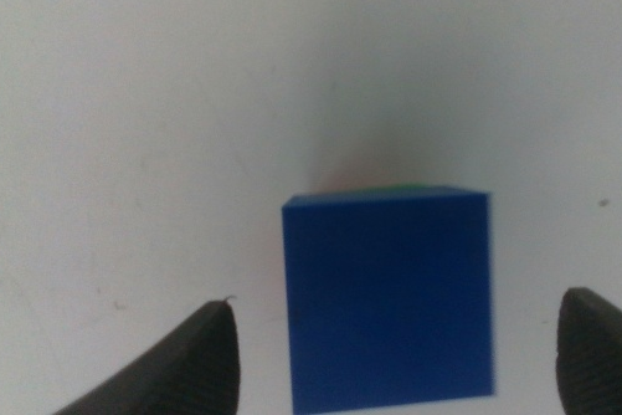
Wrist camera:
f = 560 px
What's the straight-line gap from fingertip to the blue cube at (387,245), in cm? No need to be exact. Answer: 3 centimetres.
